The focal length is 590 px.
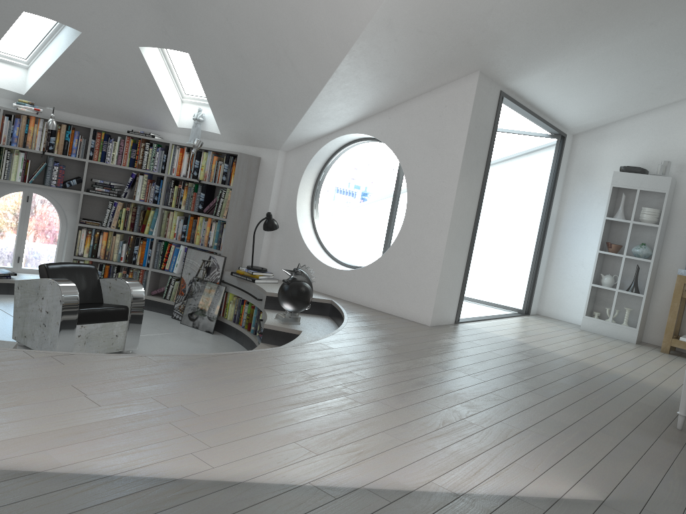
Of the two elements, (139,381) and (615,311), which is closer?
(139,381)

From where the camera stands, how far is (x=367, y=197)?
121ft

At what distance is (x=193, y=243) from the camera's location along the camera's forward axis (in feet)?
23.3

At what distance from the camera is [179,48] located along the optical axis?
6057 millimetres

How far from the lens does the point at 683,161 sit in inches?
281

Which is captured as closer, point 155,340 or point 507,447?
point 507,447

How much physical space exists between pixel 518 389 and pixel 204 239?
4.29 meters

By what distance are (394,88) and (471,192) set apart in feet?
4.16

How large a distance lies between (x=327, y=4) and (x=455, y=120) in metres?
1.78

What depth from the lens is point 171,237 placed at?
7.15 meters

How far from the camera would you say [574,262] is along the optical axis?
308 inches

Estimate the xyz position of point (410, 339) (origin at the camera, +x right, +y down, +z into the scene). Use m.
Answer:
(0.56, 0.83, 4.91)

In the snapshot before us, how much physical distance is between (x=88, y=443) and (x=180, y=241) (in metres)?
5.12

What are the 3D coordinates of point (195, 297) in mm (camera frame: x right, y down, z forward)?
(-1686, 669, 6809)

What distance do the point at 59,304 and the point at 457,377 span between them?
318 centimetres

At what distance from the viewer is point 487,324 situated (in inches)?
253

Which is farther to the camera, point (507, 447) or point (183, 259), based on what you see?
point (183, 259)

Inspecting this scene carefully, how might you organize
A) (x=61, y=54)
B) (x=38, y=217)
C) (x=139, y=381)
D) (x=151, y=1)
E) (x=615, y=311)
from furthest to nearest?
(x=38, y=217) > (x=615, y=311) > (x=61, y=54) > (x=151, y=1) > (x=139, y=381)

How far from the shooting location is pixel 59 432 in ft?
7.13

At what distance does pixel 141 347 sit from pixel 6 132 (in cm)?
288

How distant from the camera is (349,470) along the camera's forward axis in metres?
2.29

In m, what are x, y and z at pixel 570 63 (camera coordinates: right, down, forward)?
(2.17, -1.68, 5.67)

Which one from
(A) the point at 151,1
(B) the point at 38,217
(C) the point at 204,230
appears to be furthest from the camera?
(B) the point at 38,217
